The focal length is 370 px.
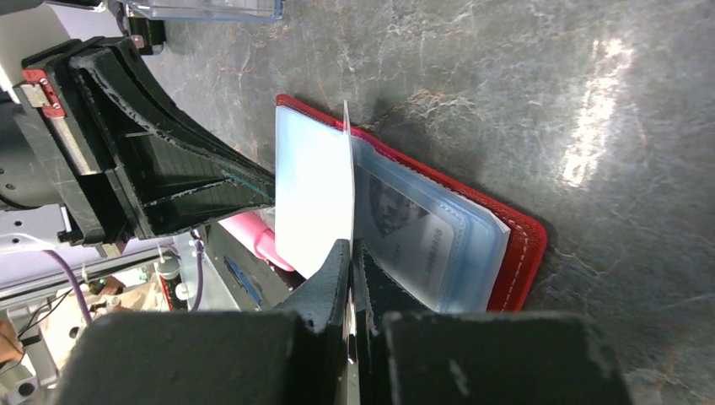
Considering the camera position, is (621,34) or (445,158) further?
(445,158)

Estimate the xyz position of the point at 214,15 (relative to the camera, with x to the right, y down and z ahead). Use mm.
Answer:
(-68, -90, 173)

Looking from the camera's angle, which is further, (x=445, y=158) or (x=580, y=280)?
(x=445, y=158)

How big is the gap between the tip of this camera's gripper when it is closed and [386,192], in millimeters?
26

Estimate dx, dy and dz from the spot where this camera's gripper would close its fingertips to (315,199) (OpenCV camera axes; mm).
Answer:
(-19, -19, 36)

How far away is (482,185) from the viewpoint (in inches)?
4.40

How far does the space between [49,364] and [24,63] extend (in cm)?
88.5

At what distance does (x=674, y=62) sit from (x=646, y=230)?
0.03 metres

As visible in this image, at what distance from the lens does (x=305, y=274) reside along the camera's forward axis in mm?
210

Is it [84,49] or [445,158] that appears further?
[84,49]

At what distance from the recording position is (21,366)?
28.60 inches

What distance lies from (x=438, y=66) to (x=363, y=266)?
0.07 m

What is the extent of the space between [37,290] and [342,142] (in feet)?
2.76

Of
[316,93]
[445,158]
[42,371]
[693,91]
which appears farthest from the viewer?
[42,371]

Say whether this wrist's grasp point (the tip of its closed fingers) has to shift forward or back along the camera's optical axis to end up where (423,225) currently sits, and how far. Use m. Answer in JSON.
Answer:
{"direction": "back", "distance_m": 0.019}

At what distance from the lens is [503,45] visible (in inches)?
3.77

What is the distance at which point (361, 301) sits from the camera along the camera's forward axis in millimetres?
84

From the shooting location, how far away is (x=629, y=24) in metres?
0.07

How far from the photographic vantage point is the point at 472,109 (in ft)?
0.36

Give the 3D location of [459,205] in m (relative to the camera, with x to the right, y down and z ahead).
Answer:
(0.033, 0.000, 0.116)

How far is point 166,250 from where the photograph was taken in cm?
84.9

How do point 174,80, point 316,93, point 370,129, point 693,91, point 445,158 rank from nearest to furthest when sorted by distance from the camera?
point 693,91
point 445,158
point 370,129
point 316,93
point 174,80

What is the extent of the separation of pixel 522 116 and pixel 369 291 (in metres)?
0.06

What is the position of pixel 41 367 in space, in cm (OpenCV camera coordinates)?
(-65.2, 33.9, 75.0)

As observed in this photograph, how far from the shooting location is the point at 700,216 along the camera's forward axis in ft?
0.23

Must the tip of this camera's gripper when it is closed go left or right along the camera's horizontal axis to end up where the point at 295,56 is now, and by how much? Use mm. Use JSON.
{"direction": "left", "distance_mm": 30}

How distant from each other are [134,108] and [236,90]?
11.2 centimetres
